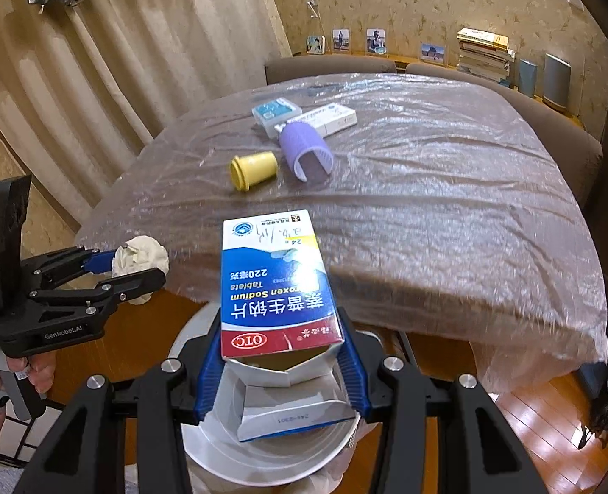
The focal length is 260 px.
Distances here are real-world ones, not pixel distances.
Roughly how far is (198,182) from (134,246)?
5.37 inches

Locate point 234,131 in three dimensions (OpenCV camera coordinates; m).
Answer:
(-0.102, -0.175, 0.357)

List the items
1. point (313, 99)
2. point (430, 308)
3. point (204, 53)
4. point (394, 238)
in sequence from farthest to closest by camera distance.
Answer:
1. point (204, 53)
2. point (313, 99)
3. point (394, 238)
4. point (430, 308)

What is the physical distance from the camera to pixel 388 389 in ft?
0.224

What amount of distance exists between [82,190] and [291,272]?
148.0cm

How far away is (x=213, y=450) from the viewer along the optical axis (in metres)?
0.254

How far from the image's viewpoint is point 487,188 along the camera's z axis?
0.184 meters

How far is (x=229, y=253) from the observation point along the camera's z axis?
0.383 feet

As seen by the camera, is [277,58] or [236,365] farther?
[277,58]

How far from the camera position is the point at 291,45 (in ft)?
4.810

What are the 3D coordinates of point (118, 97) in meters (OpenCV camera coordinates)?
(-0.892, -0.754, 0.887)

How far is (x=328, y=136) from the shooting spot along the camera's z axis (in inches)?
11.12

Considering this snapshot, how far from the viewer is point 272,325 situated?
0.311 feet

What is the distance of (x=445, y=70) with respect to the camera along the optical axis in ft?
2.514

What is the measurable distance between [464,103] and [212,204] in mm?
375

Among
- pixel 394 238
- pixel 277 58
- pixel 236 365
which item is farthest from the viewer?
pixel 277 58

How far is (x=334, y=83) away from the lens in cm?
40.4

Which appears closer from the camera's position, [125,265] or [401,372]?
[401,372]

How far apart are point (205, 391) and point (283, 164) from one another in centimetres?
23.7

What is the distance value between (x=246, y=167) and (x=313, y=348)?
0.618ft

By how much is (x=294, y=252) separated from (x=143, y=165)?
0.413 m

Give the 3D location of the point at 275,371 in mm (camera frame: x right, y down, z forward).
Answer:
(-11, 49, 94)
